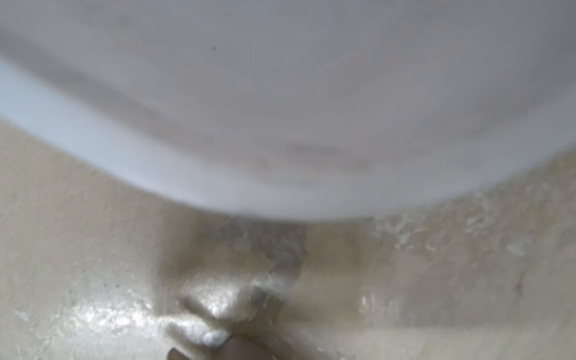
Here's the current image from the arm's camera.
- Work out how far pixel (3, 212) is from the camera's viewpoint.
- approx. 9.7 centimeters
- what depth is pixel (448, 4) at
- approx. 9.8 centimeters
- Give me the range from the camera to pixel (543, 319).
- approx. 11.9 centimeters
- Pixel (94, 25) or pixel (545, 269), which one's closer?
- pixel (94, 25)
